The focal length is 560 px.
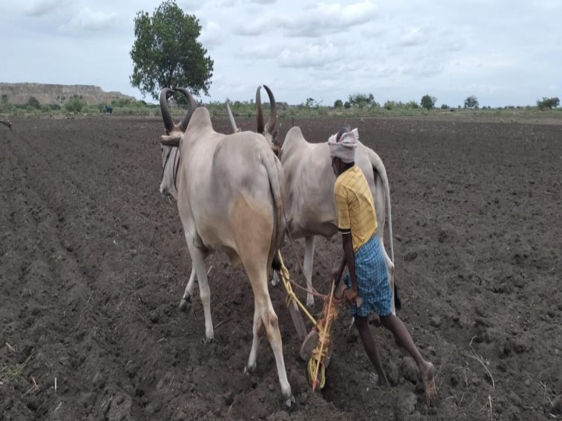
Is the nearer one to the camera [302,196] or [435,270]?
[302,196]

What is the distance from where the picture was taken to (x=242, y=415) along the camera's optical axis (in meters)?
4.14

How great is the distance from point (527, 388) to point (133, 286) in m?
4.18

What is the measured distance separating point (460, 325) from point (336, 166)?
2.44m

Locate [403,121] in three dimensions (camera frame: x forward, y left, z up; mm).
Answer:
(32875, -7115, 5206)

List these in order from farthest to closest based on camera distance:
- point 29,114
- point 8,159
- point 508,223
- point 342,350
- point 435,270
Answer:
1. point 29,114
2. point 8,159
3. point 508,223
4. point 435,270
5. point 342,350

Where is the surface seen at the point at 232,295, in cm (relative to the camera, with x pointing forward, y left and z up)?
(637, 55, -96)

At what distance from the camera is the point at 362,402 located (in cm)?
435

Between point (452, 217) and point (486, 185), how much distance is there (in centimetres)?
279

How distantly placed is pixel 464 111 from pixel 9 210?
5237cm

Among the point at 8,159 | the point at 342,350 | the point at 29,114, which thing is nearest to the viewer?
the point at 342,350

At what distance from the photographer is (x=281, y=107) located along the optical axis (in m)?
48.2

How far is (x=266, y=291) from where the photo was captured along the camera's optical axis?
173 inches

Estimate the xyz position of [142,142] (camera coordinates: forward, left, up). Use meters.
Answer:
(19.64, 4.82, 2.38)

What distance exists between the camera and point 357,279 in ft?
14.2

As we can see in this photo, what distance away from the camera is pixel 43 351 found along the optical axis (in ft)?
16.3

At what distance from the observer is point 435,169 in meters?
13.9

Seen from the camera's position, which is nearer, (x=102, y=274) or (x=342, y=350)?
(x=342, y=350)

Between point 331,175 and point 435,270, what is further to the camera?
point 435,270

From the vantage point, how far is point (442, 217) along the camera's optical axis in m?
9.66

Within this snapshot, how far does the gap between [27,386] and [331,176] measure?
3.32 metres

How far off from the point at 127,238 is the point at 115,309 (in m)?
2.43

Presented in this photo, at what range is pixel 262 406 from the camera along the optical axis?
4199mm
